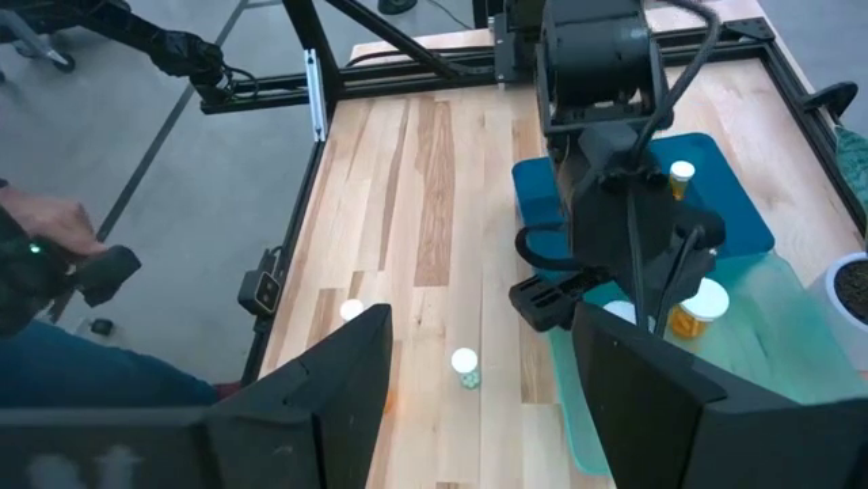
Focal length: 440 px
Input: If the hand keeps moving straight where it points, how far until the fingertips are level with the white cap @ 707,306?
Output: ~11 inches.
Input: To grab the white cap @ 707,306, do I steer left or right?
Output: Right.
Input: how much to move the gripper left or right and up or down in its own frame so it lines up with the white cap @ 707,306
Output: Right 10 inches, down 6 inches.
